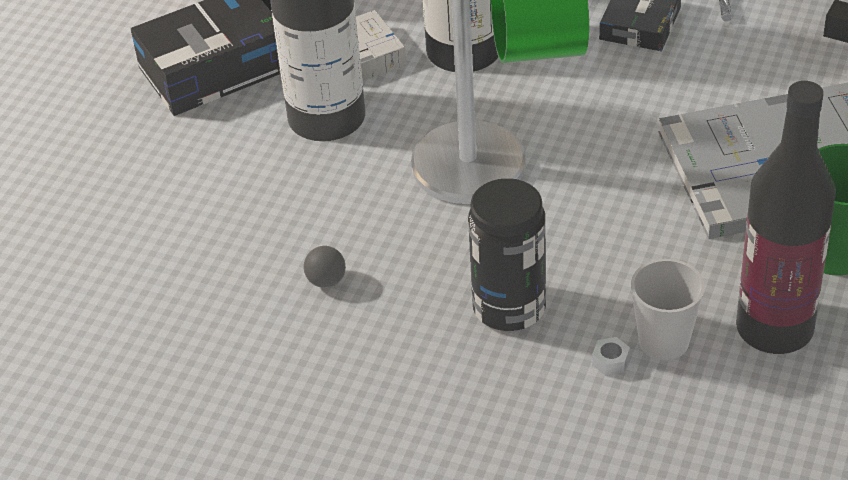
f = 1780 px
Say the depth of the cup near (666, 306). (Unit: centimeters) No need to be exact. Around 174 centimetres.
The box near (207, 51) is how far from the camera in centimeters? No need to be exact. It's roughly 199 centimetres from the lens.
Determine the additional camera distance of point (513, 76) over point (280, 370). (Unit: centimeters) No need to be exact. By about 29 centimetres.
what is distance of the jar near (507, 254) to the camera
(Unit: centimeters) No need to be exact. Somewhere near 167 centimetres.
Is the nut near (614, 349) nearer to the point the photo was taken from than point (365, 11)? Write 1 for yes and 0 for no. 1
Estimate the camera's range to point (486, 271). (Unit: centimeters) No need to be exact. Estimated at 170 centimetres.
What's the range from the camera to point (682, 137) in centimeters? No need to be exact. Roughly 191 centimetres from the viewpoint.
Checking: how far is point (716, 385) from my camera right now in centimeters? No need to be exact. Close to 170 centimetres.
